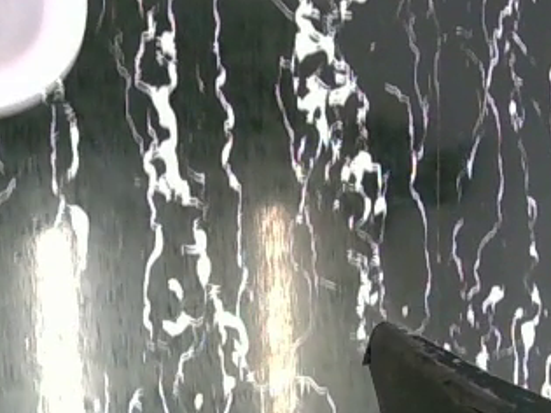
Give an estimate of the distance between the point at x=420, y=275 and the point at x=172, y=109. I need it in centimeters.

about 20.6 centimeters

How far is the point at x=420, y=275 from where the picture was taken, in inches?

about 18.4 inches

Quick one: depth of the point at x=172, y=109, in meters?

about 0.367 meters

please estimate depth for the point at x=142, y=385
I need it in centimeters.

about 36.6 centimeters

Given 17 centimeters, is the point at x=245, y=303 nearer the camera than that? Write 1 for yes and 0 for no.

0

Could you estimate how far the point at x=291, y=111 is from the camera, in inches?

about 16.0 inches

